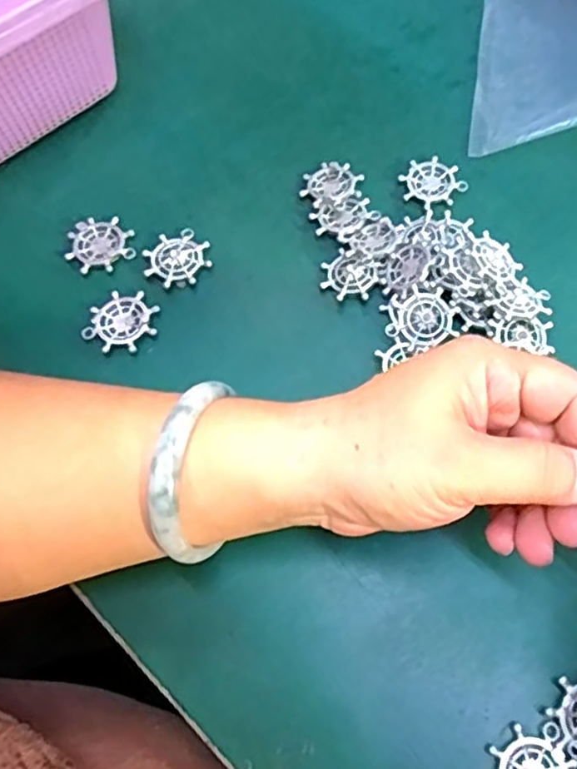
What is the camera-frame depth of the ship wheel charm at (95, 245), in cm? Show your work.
Edges: (65, 254), (136, 253)
Physical size across the line of sight: about 3.6 cm
Size in the image = sqrt((136 - 65)^2 + (254 - 253)^2) = 71 px
Focal length: about 650 px
Distance = focal length * physical size / size in the image = 650 * 3.6 / 71 = 33.0 cm
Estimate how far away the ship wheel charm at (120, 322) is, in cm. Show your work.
Edges: (81, 332), (156, 332)
Physical size across the line of sight: about 3.7 cm
Size in the image = 156 - 81 = 75 px
Distance = focal length * physical size / size in the image = 650 * 3.7 / 75 = 32.1 cm
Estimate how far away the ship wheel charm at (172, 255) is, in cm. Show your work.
Edges: (148, 261), (211, 261)
Physical size across the line of sight: about 3.2 cm
Size in the image = 211 - 148 = 63 px
Distance = focal length * physical size / size in the image = 650 * 3.2 / 63 = 33.0 cm
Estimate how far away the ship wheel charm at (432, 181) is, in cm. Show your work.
Edges: (406, 201), (462, 180)
Physical size across the line of sight: about 3.3 cm
Size in the image = sqrt((462 - 406)^2 + (201 - 180)^2) = 60 px
Distance = focal length * physical size / size in the image = 650 * 3.3 / 60 = 35.8 cm
